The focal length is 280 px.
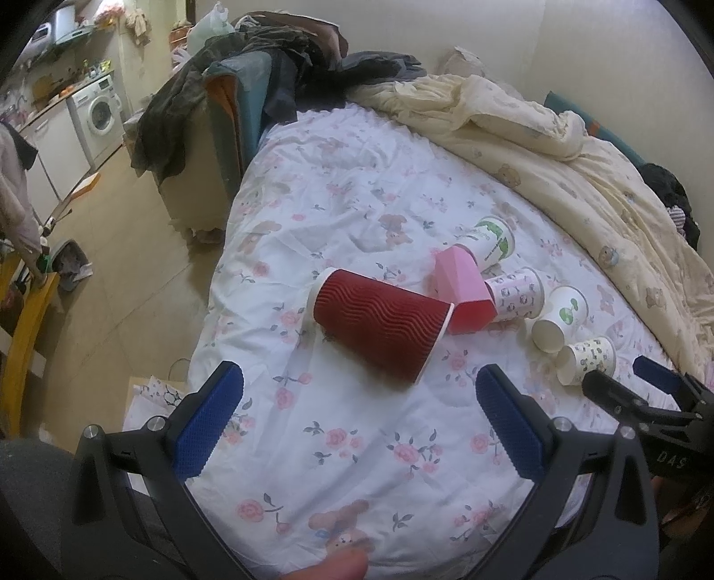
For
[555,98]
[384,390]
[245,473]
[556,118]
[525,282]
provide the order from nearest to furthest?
[245,473]
[384,390]
[525,282]
[556,118]
[555,98]

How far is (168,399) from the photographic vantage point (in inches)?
18.64

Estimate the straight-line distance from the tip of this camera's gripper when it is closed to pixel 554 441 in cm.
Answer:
9.5

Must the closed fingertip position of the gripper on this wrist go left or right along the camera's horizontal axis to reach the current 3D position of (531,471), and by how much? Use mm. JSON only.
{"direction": "right", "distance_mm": 52}

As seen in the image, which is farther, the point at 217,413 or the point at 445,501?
the point at 445,501

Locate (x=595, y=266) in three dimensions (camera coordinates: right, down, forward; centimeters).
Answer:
(48.3, -4.1, 40.7)

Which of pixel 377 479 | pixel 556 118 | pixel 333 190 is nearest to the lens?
pixel 377 479

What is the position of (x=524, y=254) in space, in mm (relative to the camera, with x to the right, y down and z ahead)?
(291, -57, 421)

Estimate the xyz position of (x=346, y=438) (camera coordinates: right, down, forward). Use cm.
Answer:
(-1.1, 13.5, 21.7)

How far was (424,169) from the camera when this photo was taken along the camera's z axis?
0.529 meters

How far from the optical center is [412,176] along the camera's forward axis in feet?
1.660

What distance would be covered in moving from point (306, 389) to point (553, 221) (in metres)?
0.574

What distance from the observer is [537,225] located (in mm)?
443

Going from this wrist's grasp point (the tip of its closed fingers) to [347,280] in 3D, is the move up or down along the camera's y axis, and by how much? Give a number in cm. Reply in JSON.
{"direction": "up", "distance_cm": 4.0}

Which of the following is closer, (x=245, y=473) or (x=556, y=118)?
(x=245, y=473)

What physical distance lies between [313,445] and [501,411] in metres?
0.181

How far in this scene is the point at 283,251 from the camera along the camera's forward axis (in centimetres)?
32.1

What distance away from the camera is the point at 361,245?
37.8 cm

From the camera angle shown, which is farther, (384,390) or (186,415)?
(384,390)

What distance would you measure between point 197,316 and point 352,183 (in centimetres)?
67.4

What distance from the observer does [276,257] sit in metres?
0.313

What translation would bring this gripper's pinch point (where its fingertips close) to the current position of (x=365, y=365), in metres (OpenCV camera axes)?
(0.006, 0.045, 0.139)

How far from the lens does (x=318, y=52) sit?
0.778 m

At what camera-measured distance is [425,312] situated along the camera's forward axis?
0.231m

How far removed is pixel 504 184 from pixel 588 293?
31.0cm

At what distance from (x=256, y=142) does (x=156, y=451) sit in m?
0.575

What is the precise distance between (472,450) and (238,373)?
242 millimetres
